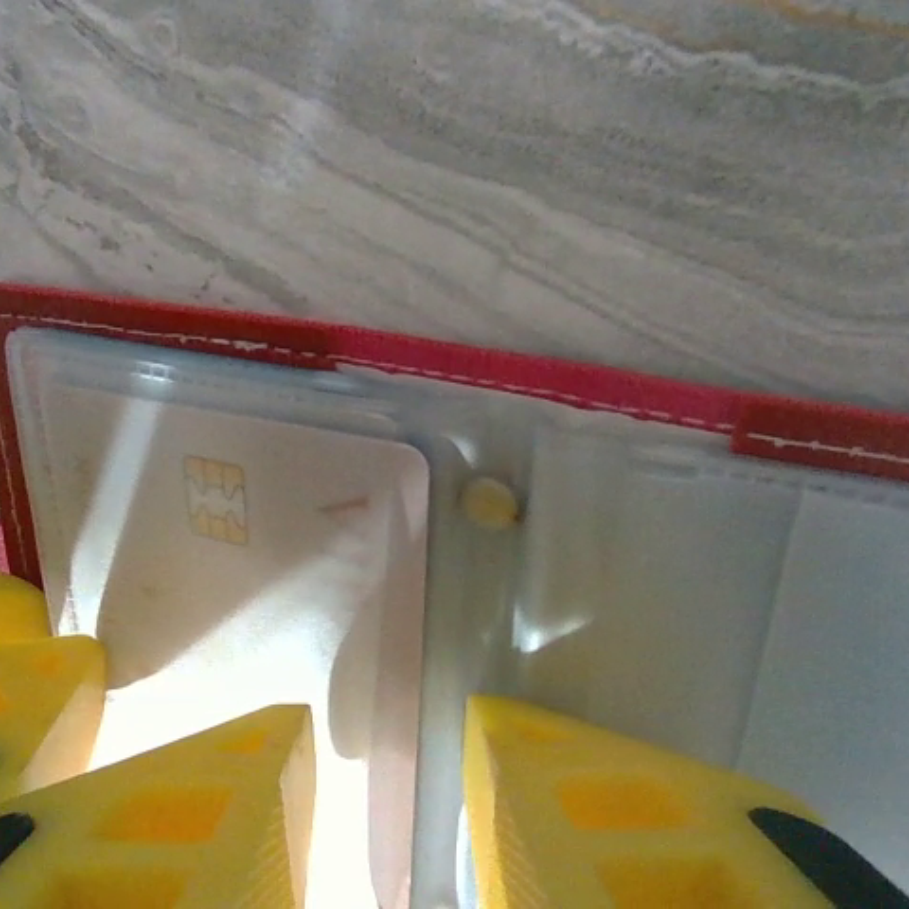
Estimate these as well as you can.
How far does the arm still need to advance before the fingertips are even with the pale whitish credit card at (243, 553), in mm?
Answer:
10
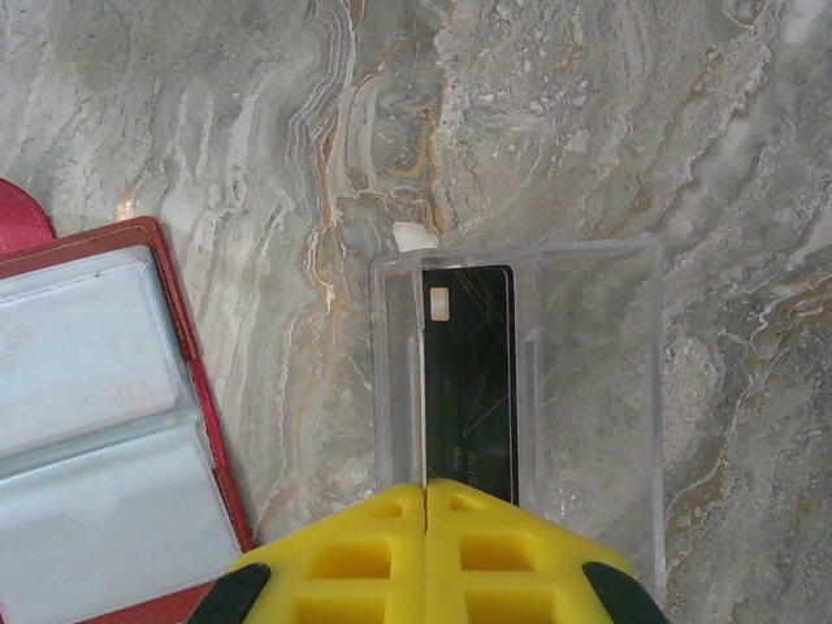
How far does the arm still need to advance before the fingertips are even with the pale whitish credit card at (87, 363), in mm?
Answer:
94
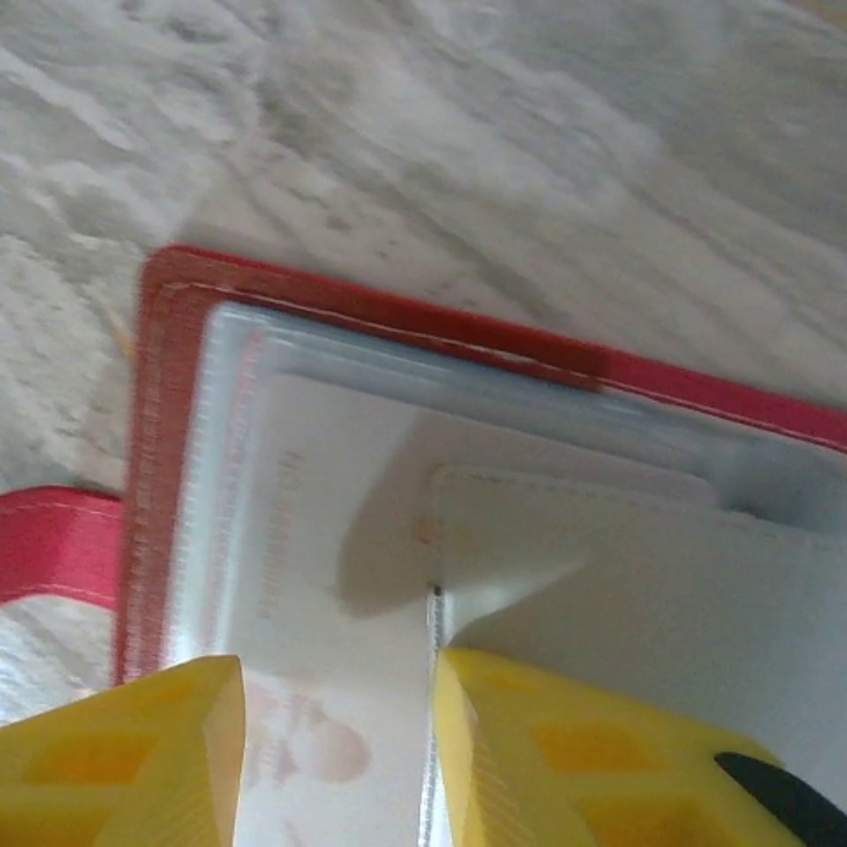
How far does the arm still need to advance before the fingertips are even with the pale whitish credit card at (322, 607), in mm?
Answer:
6
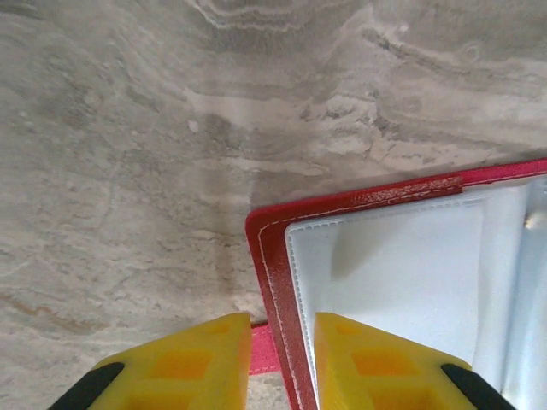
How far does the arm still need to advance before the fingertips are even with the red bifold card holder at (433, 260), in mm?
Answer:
10
